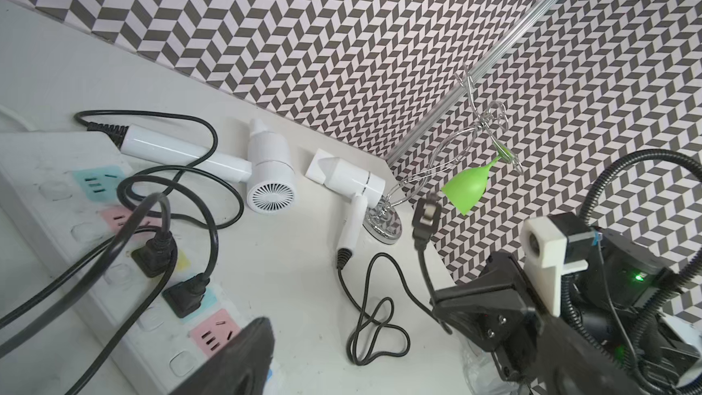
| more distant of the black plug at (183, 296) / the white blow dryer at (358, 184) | The white blow dryer |
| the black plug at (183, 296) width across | 4 centimeters |
